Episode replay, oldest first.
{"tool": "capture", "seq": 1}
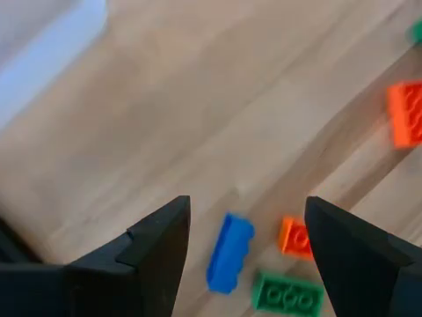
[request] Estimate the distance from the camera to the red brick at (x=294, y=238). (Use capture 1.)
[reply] around 266 mm
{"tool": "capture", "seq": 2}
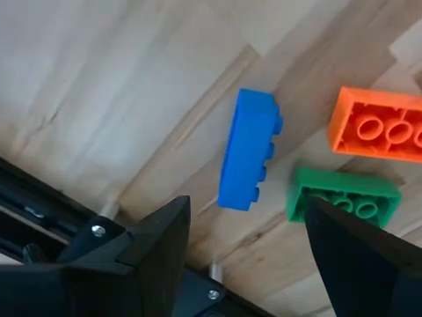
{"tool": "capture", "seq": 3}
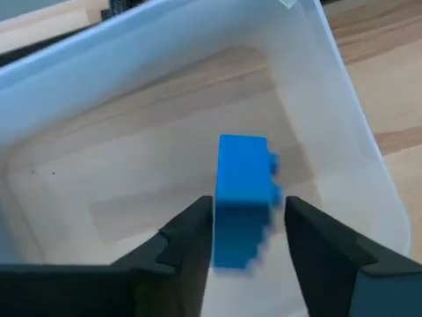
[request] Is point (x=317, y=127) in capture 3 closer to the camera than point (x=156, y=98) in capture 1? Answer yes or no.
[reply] yes
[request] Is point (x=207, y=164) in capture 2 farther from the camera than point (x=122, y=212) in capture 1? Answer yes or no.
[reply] no
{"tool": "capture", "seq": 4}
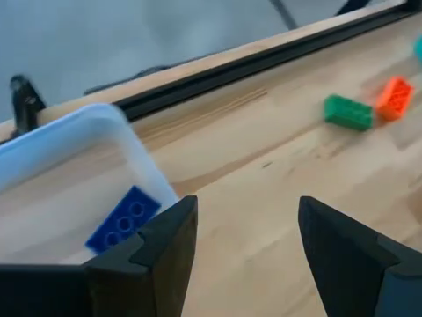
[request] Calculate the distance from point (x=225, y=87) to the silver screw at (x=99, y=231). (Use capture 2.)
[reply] around 131 mm
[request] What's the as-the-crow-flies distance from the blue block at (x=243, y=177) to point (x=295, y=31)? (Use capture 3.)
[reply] around 102 mm
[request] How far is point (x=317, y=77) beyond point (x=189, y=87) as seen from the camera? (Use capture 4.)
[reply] around 71 mm
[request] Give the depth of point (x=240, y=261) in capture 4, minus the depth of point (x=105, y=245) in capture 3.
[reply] 123 mm
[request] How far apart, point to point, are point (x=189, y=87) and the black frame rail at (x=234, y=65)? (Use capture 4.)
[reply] around 68 mm
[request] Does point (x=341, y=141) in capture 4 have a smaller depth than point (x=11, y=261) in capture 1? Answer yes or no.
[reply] no
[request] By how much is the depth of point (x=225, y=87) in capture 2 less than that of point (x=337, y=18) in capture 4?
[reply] 254 mm
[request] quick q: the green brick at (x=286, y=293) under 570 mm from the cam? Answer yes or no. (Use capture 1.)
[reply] yes
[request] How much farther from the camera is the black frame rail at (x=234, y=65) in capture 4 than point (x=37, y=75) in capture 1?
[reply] 89 mm
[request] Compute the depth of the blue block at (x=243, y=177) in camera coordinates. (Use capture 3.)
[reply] around 103 mm
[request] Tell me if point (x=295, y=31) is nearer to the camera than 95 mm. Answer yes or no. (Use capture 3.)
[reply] no
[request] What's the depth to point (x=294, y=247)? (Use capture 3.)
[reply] around 92 mm
